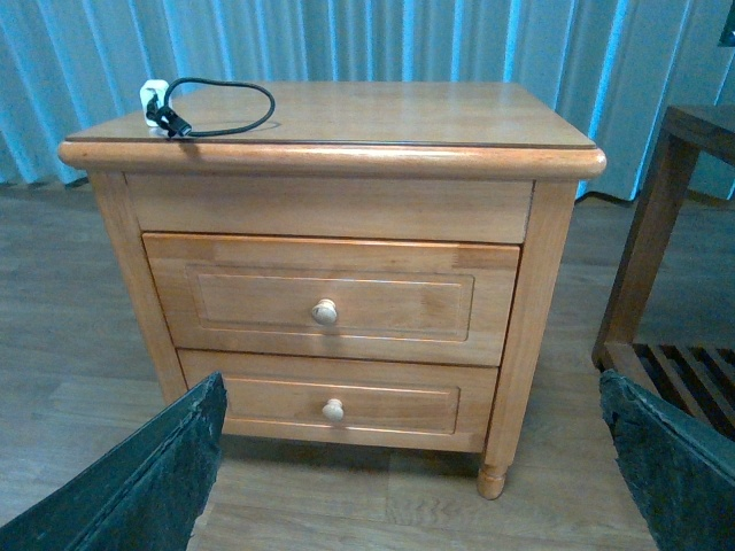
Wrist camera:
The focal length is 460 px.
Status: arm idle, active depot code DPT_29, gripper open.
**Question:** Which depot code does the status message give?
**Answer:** DPT_29

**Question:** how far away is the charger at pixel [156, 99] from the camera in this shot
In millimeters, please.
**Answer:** 406

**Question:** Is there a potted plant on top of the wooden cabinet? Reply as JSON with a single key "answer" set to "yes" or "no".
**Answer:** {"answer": "no"}

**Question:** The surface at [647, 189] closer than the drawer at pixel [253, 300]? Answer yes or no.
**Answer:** no

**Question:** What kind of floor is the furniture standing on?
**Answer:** It is standing on a greyish wood-look floor.

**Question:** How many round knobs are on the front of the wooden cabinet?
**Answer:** There are two round knobs.

